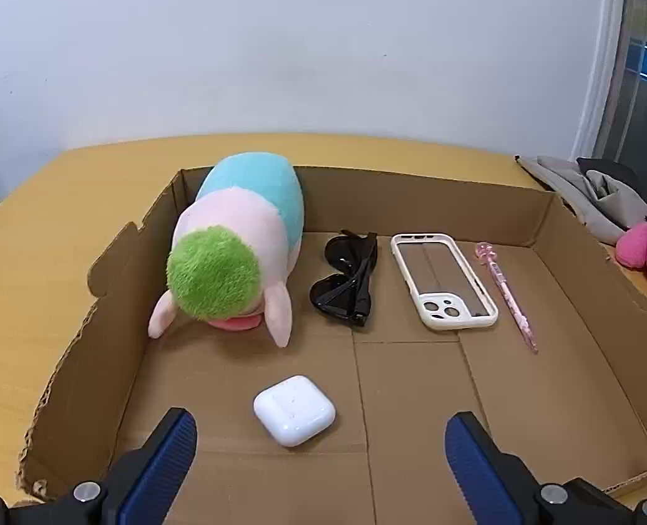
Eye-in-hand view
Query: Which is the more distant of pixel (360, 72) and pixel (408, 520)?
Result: Pixel (360, 72) is the more distant one.
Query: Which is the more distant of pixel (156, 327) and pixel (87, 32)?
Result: Pixel (87, 32) is the more distant one.
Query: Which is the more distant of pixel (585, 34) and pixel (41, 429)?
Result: Pixel (585, 34) is the more distant one.
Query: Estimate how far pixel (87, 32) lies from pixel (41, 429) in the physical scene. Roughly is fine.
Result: Straight line: 86 centimeters.
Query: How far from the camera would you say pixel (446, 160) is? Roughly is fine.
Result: Maybe 75 centimeters.
